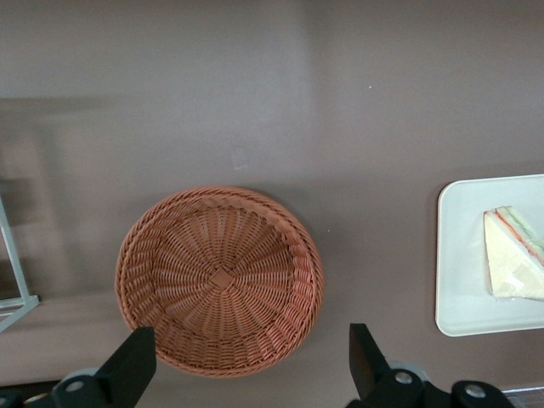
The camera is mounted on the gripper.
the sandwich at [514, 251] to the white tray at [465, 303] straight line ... 121 millimeters
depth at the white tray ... 551 millimeters
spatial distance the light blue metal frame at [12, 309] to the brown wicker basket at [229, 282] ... 345 millimeters
